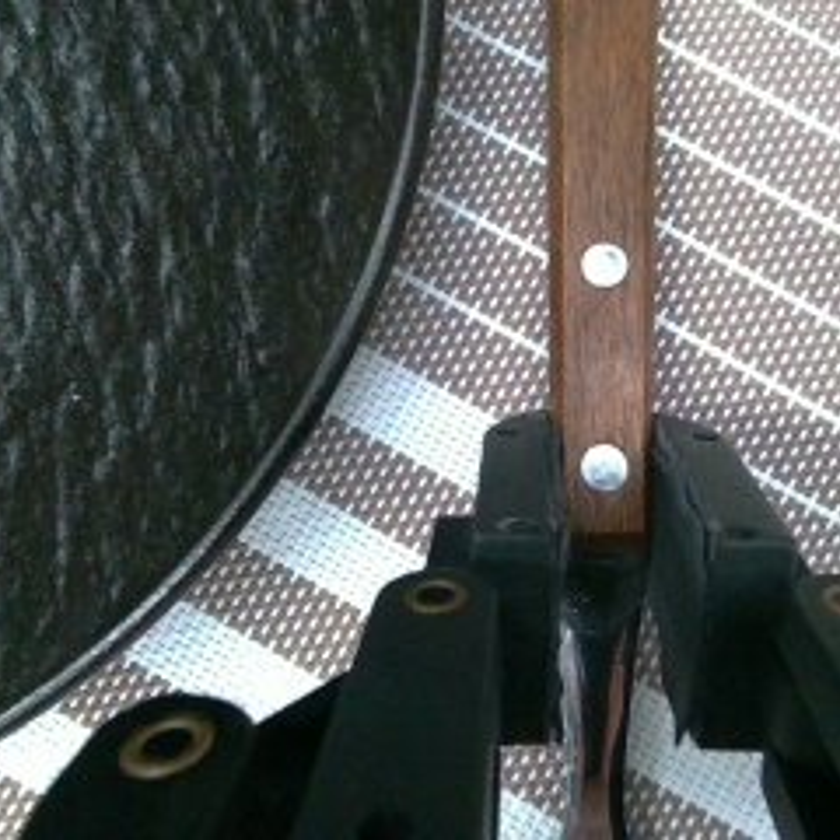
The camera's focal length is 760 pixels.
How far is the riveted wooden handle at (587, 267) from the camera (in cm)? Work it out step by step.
Real span ≈ 1.2 cm
Edges: (551, 267), (652, 267)
Apparent span = 652 - 551 = 101 px
Depth = focal length × real span / apparent span = 760 × 1.2 / 101 = 9.0 cm
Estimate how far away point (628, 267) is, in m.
0.088
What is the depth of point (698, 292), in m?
0.116
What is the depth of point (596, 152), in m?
0.087
